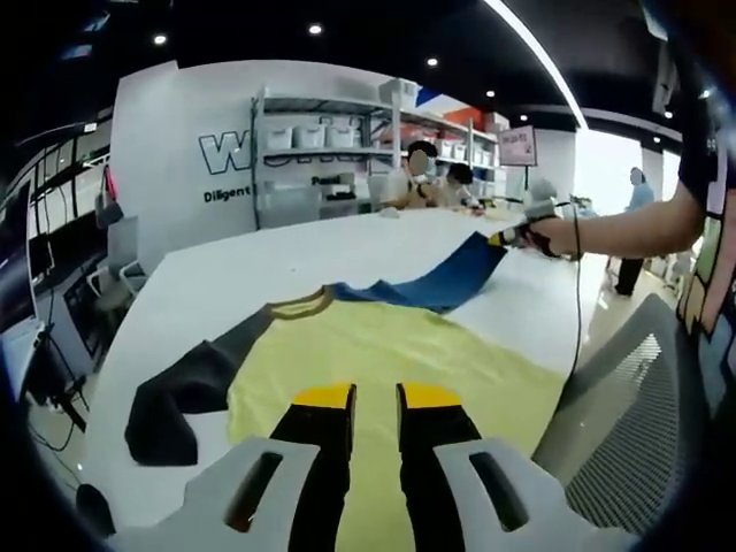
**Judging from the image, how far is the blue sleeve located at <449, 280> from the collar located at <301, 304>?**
0.31 metres

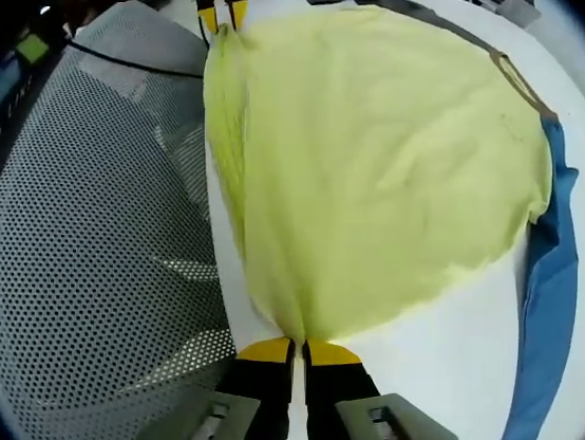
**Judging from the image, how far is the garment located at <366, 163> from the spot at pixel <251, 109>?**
0.10 metres

